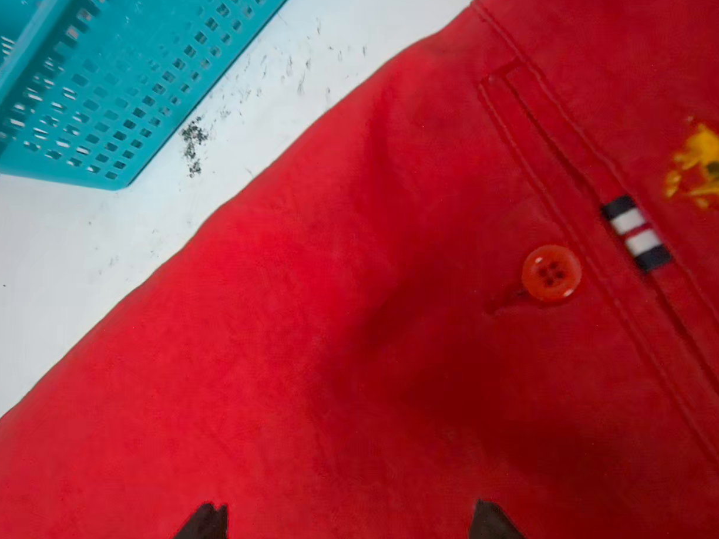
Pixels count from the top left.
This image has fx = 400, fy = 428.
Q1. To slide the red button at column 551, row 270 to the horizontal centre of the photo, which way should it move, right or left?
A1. Left

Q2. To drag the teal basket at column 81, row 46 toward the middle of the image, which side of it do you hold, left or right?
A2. Right

